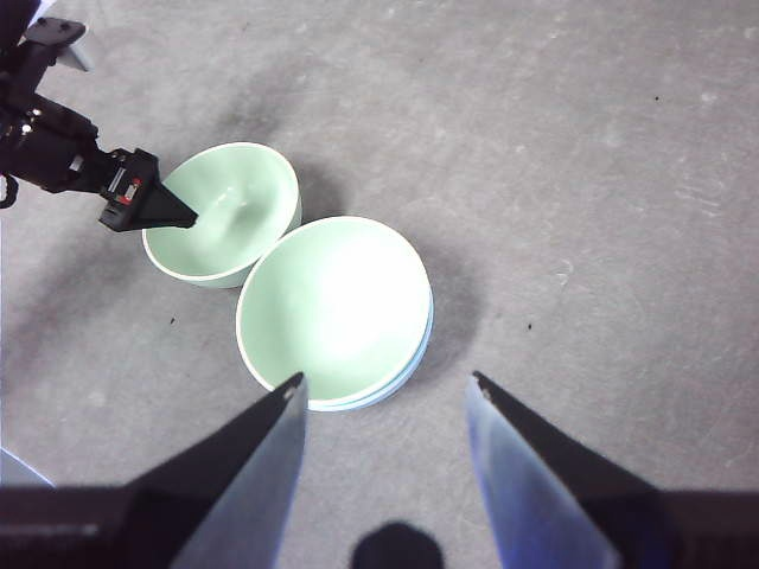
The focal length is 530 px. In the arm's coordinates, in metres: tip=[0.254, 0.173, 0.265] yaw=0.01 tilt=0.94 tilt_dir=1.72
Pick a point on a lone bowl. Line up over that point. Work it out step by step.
Lone bowl: at (231, 213)
Going straight down, the gripper lands at: (456, 525)
Offset right in the picture ≈ -0.192 m
Offset up in the picture ≈ 0.270 m
Picture right, in the arm's axes = (cos(yaw), sin(yaw)) = (cos(0.01), sin(0.01)) = (1.000, 0.010)
Picture up, in the arm's axes = (-sin(yaw), cos(yaw)) = (-0.010, 1.000)
Move = offset right × picture right + offset up × picture up = -0.192 × (1.000, 0.010) + 0.270 × (-0.010, 1.000) = (-0.195, 0.268) m
New position = tip + move = (0.254, 0.173) + (-0.195, 0.268) = (0.059, 0.441) m
Distance to move = √((-0.195)² + 0.268²) = 0.331 m
Lined up already (within 0.02 m)? 0.331 ≥ 0.02, so no
